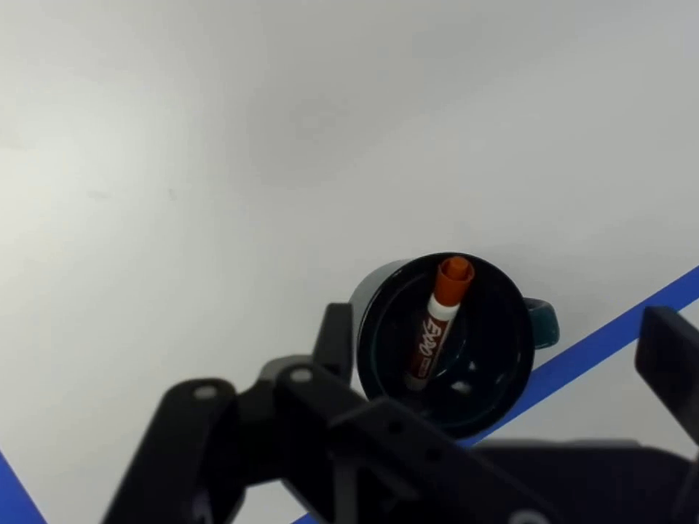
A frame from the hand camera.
Of the two, pixel x=593, y=266 and the marker near x=436, y=325, the farther is pixel x=593, y=266.
In camera coordinates, pixel x=391, y=41 has a depth of 37.7 cm.
The scene depth at pixel x=389, y=450 is 8.5 cm.
The distance between the camera and pixel x=212, y=120 comes out to 36.1 cm.
